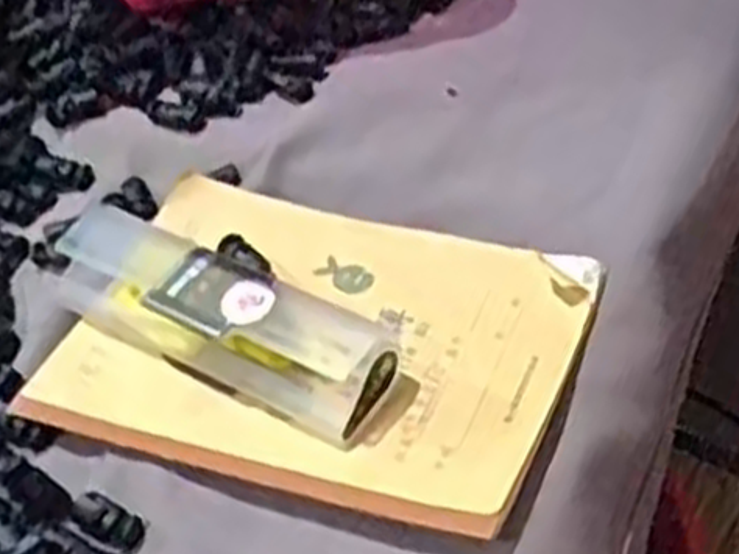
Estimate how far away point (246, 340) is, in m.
0.454
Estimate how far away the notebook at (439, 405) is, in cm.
47.7
